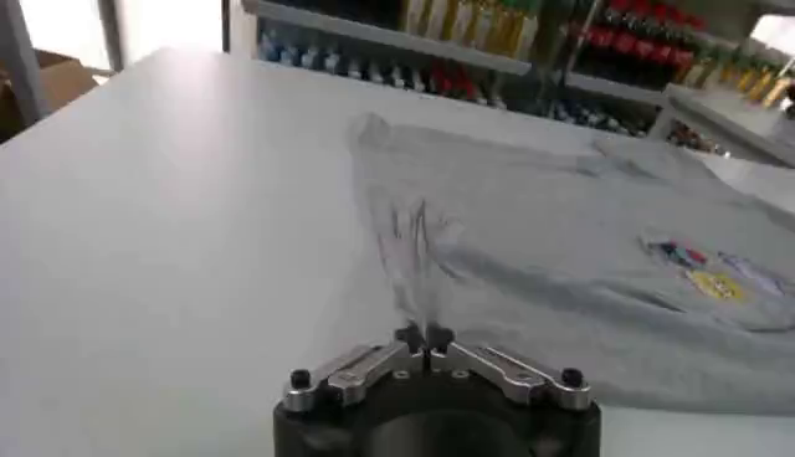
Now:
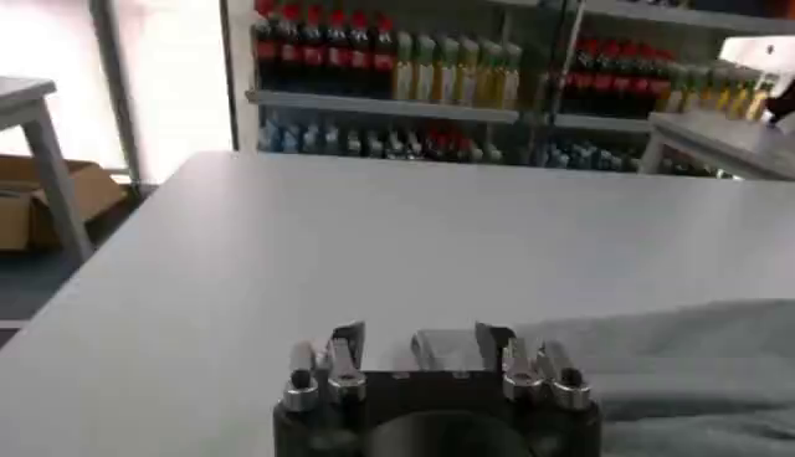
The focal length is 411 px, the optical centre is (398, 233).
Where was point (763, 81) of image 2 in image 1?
[789, 67]
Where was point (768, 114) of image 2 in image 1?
[787, 102]
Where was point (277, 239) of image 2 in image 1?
[246, 147]
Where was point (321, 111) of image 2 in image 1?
[323, 32]
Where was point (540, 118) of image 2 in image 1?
[552, 74]
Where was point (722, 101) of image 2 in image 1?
[743, 82]
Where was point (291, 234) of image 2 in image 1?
[262, 144]
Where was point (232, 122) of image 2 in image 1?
[225, 30]
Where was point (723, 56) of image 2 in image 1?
[755, 34]
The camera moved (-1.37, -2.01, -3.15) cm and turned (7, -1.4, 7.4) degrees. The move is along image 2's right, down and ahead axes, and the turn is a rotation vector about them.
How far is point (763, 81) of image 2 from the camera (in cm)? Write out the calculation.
In image 1: (789, 67)
Lens distortion: small
Corrected for the turn = (789, 67) rotated by (-7, 1.4, -7.4) degrees = (768, 72)
Shift in y = 72 - 81 = -9 px, too small to triangulate
Depth by eye: about 146.7 cm
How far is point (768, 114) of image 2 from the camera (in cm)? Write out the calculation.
In image 1: (787, 102)
Lens distortion: small
Corrected for the turn = (787, 102) rotated by (-7, 1.4, -7.4) degrees = (774, 105)
Shift in y = 105 - 114 = -9 px, too small to triangulate
Depth by eye: about 147.0 cm
